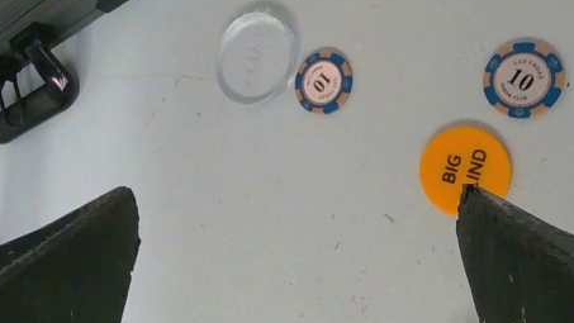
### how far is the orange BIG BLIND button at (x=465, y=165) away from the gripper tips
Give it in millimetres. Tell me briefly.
Looks like 171 mm.

